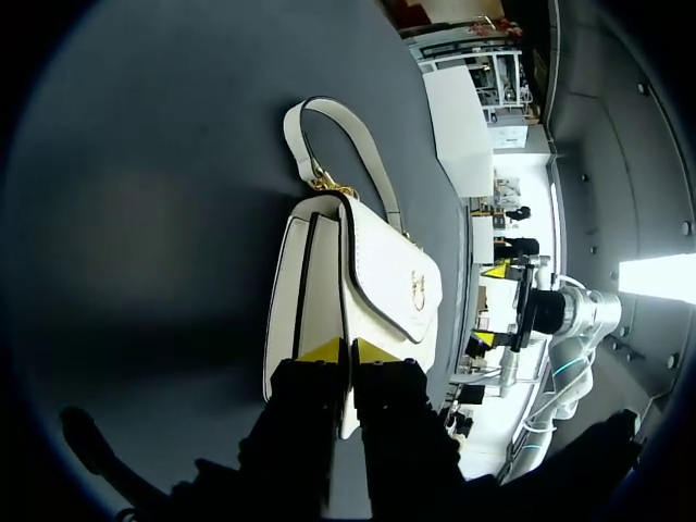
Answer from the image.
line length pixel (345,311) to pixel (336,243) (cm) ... 4
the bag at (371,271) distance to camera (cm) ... 13
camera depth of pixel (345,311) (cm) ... 11
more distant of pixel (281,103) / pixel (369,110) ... pixel (369,110)
